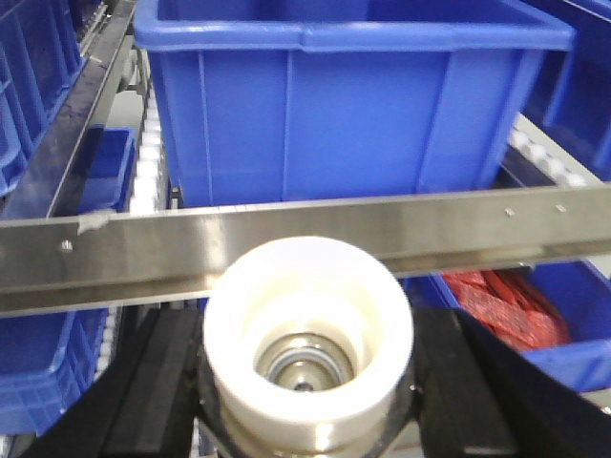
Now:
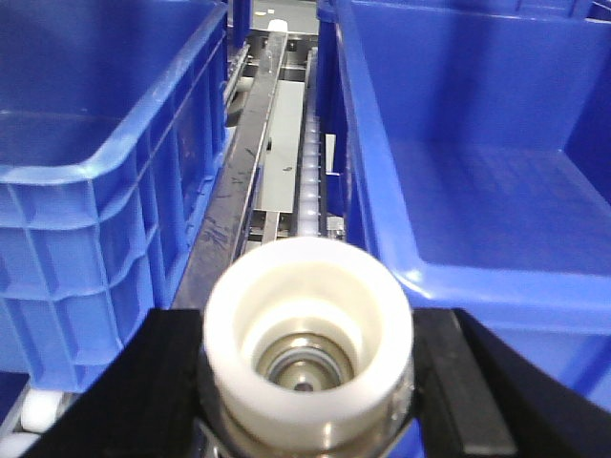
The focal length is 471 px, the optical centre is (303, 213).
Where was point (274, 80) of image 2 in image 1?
[124, 24]
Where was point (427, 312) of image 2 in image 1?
on the gripper
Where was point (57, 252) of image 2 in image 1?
out of view
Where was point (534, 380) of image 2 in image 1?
on the gripper
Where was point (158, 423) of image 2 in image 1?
on the gripper
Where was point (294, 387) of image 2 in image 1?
moved
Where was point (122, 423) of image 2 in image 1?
on the gripper
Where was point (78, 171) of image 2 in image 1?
out of view
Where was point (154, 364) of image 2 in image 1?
on the gripper
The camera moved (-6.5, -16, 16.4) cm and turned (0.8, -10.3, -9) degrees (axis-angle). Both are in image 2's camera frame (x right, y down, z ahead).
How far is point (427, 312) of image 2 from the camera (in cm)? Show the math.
Match in image 1: it moves with the camera, so can't triangulate
Estimated depth ≈ 10.3 cm
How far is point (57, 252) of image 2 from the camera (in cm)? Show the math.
Match in image 1: out of view, so can't triangulate
Estimated depth ≈ 24.1 cm
